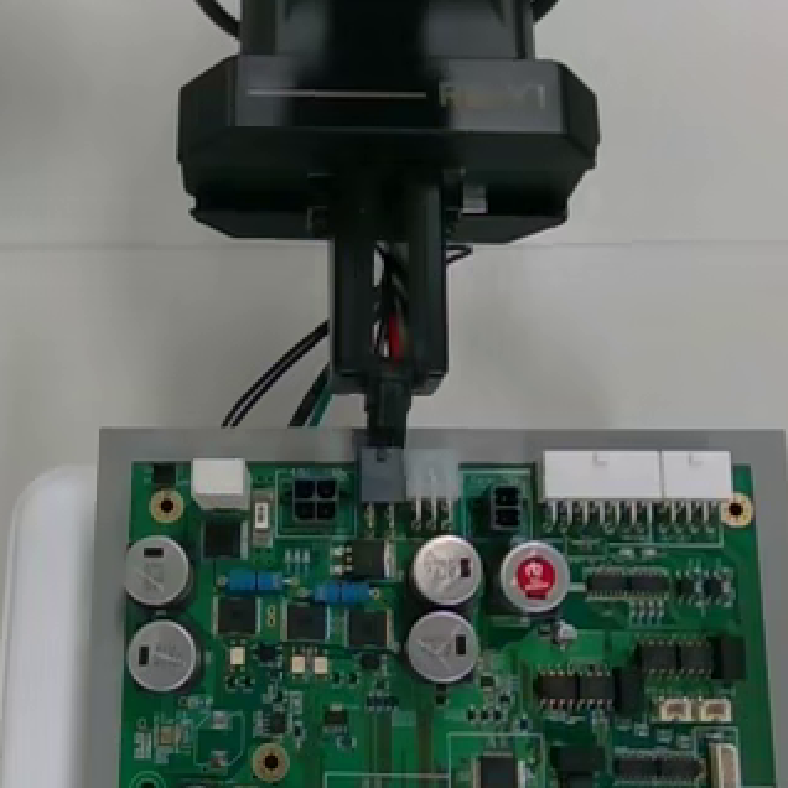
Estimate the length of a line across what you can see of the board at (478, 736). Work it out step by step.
True span ≈ 16.9 cm
Edge pixels: (122, 733), (771, 739)
Span in the image = √((771 - 122)² + (739 - 733)²) = 649 px
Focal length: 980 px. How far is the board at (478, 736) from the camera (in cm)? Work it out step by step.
Depth = focal length × true span / span in the image = 980 × 16.9 / 649 = 25.5 cm
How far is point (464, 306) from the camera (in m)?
0.438
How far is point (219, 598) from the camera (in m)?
0.265
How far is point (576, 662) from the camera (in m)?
0.257
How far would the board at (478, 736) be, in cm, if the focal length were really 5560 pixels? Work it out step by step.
Depth = focal length × true span / span in the image = 5560 × 16.9 / 649 = 144.8 cm
